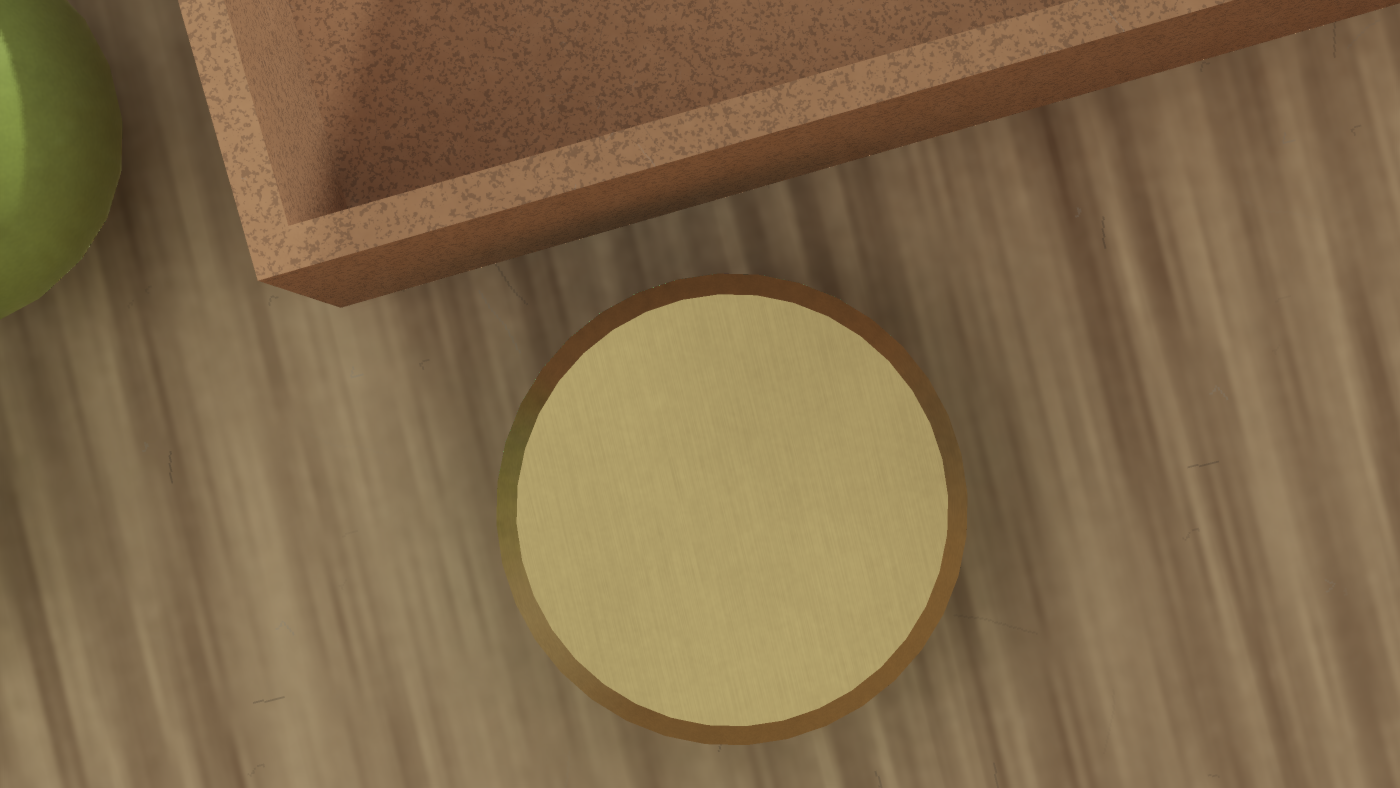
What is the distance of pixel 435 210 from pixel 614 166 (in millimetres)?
29

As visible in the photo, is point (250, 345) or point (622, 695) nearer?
point (622, 695)

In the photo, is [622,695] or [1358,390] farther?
[1358,390]

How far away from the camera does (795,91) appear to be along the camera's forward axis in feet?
1.063

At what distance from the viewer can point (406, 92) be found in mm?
396

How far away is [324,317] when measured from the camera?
1.307 feet

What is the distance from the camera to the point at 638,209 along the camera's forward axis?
377 mm

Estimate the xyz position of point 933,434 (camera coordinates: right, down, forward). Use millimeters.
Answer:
(42, 7, 363)

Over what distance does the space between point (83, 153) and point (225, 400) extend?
6.4 cm

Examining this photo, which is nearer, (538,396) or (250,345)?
(538,396)

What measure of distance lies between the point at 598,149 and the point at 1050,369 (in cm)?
11.8

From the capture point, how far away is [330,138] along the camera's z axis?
1.299 feet

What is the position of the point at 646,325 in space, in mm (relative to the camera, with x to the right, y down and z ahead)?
(-10, -12, 363)

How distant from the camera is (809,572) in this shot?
14.28 inches

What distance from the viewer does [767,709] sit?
0.362 meters

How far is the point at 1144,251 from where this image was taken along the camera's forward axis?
399mm

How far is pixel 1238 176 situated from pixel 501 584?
0.541 ft
